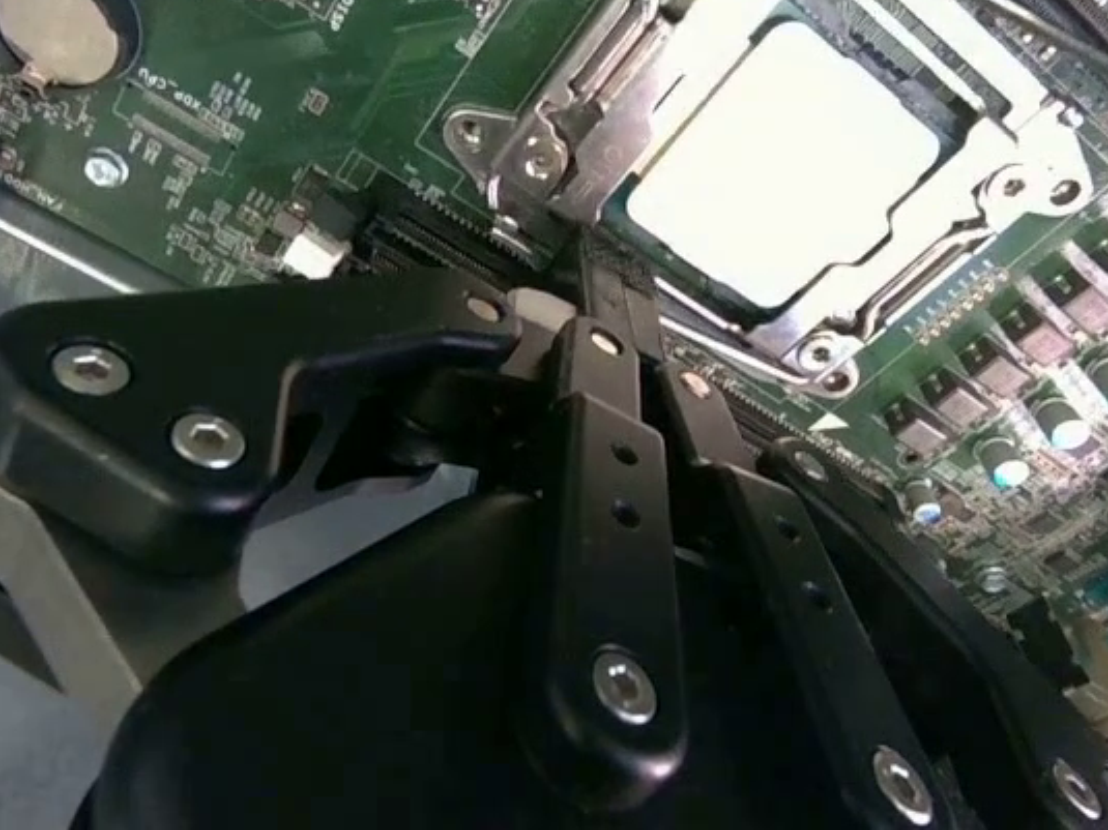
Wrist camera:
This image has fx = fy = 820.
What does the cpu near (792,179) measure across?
approx. 4 cm
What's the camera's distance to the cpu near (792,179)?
approx. 14 cm
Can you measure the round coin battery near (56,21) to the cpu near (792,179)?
approx. 13 cm
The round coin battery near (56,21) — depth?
approx. 13 cm
